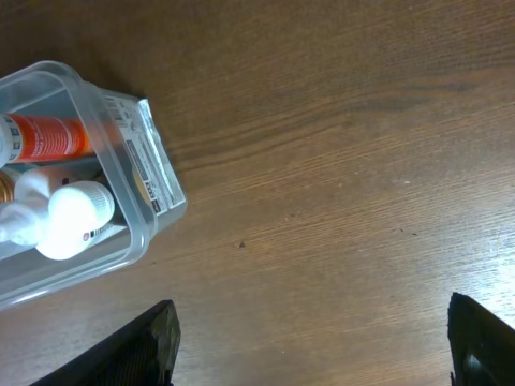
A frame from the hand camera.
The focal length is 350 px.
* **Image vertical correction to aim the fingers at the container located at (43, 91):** up
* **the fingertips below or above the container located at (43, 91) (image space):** below
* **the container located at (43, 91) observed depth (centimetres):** 22.2
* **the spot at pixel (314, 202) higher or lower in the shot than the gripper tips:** higher
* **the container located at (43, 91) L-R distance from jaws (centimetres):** left: 16.5
